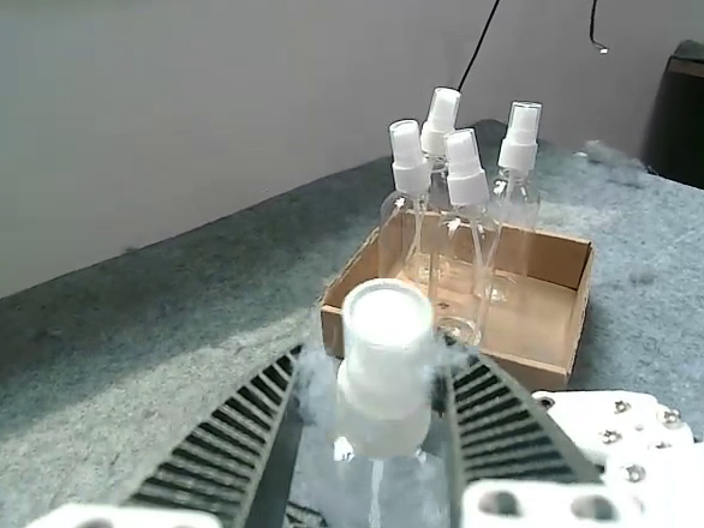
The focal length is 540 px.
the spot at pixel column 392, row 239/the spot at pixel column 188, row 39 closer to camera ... the spot at pixel column 392, row 239
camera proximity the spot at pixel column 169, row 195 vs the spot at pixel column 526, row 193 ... the spot at pixel column 526, row 193
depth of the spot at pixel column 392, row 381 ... 0.112m
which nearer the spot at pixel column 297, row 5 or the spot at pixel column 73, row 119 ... the spot at pixel column 73, row 119
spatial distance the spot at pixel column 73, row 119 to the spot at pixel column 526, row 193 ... 0.337m
